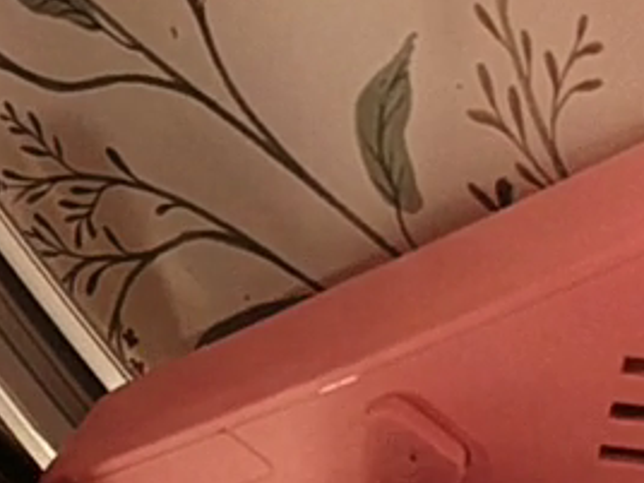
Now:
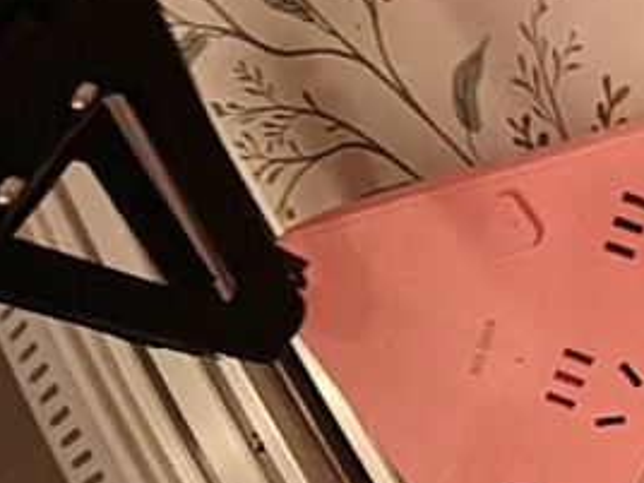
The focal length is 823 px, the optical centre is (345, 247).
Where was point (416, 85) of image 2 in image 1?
[291, 130]
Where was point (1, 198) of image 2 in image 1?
moved
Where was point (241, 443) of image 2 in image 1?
out of view
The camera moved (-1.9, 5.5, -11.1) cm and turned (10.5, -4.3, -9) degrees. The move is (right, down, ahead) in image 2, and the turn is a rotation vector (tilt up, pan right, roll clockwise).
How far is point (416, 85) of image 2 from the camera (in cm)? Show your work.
Same point in image 1: (291, 130)
Lens distortion: small
Corrected for the turn = (291, 130) rotated by (-10.5, 4.3, 9) degrees = (360, 279)
Shift in y = 279 - 85 = 194 px
Pixels from centre = 279 - 247 = 32 px
Depth = (focal length × move down - pixels from centre × move ahead) / shift = (823 × 5.5 - 32 × (-11.1)) / 194 = (4526.5 - (-355.2)) / 194 = 4881.7 / 194 = 25.2 cm
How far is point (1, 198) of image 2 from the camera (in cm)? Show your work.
Same point in image 1: it moved, so can't triangulate
Depth ≈ 13.8 cm
